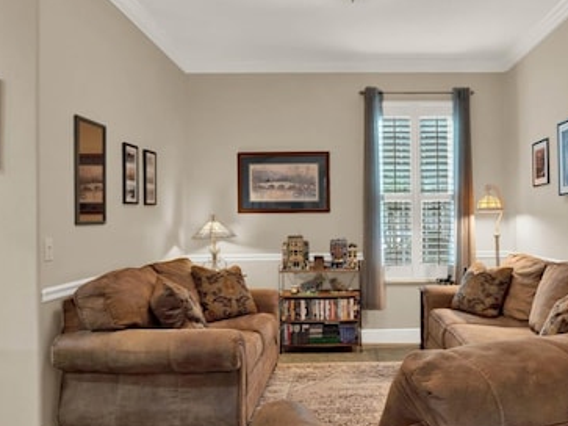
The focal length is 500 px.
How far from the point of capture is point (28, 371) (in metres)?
2.79

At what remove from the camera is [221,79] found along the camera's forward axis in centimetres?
543

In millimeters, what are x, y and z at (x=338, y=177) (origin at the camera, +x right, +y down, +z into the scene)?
(597, -372, 5259)

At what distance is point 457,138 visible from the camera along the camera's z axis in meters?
5.07

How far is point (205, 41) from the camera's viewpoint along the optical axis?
4780 mm

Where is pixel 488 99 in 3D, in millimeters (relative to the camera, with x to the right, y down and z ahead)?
(2209, -1219, 5141)

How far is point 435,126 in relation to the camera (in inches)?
206

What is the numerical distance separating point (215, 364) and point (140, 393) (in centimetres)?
47

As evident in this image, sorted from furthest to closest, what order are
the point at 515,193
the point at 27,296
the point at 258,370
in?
the point at 515,193 > the point at 258,370 > the point at 27,296

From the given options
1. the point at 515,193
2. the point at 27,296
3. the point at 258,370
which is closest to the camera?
the point at 27,296

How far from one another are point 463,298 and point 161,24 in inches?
134

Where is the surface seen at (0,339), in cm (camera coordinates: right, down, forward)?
(-149, 67, 281)

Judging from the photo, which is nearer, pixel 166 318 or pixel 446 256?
pixel 166 318

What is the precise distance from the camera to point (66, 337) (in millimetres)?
2834

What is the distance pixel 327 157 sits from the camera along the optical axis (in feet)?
17.3

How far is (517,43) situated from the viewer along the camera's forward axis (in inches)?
180

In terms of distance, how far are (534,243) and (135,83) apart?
12.3 feet

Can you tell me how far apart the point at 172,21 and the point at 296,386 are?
3158mm

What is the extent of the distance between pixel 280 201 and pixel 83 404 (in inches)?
115

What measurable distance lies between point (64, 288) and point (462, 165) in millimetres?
3831

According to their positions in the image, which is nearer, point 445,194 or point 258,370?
point 258,370

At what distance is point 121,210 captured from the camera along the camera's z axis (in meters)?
3.81

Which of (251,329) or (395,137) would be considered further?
(395,137)
